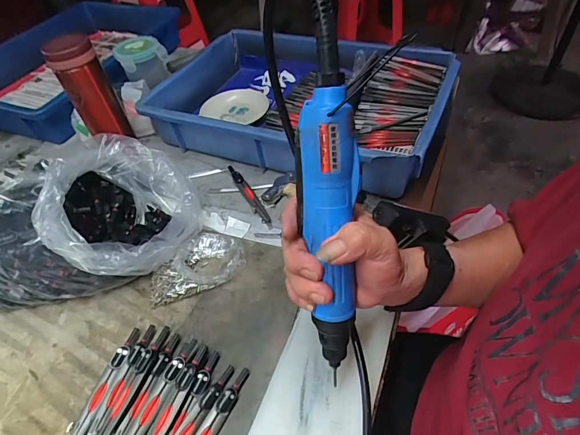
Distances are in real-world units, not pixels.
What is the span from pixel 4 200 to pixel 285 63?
0.525 metres

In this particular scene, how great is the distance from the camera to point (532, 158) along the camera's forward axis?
4.759 feet

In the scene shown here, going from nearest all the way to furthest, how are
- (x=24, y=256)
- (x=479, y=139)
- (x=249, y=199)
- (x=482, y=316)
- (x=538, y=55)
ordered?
1. (x=482, y=316)
2. (x=24, y=256)
3. (x=249, y=199)
4. (x=479, y=139)
5. (x=538, y=55)

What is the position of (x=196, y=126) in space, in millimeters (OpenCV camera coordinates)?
(-140, -135, 558)

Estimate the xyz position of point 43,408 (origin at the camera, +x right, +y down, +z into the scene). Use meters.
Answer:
(-0.239, 0.185, 0.364)

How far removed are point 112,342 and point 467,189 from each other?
1.276 m

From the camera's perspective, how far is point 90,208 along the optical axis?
0.480 m

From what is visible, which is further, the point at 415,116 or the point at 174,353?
the point at 415,116

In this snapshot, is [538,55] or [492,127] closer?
[492,127]

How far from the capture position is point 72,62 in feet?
1.646

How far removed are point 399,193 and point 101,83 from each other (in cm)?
44.6

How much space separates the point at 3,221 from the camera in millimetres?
425

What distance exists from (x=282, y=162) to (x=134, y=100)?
295 mm

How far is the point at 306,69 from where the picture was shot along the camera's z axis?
72.1 centimetres

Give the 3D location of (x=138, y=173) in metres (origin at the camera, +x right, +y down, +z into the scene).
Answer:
(-0.207, -0.060, 0.513)

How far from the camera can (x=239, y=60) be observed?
0.786 metres

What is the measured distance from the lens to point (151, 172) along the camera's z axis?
1.692ft

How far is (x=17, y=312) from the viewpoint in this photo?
439 millimetres

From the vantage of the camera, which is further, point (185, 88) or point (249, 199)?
point (185, 88)

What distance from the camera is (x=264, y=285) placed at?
0.428 m

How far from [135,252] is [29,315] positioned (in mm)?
155

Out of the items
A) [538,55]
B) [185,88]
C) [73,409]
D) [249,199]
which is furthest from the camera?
[538,55]

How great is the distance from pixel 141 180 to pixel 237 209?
0.138 metres
